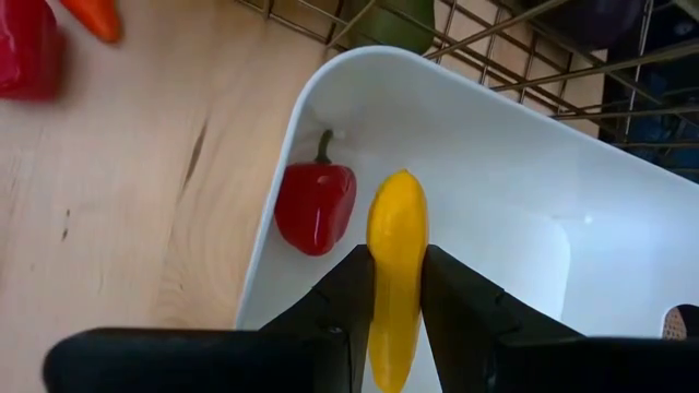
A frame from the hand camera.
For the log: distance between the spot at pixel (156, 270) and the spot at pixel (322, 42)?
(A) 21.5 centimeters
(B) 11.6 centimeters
B
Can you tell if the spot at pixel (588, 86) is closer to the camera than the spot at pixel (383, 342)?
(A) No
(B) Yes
A
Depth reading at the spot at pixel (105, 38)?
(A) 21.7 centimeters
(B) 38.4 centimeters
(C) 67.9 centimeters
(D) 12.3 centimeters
D
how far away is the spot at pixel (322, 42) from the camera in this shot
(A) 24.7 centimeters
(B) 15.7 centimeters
B
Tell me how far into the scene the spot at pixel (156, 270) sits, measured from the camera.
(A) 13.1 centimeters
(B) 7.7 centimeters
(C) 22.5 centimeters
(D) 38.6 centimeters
A
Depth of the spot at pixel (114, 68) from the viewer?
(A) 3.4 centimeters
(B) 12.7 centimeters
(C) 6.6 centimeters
B
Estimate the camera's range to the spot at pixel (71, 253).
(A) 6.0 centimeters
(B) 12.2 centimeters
B
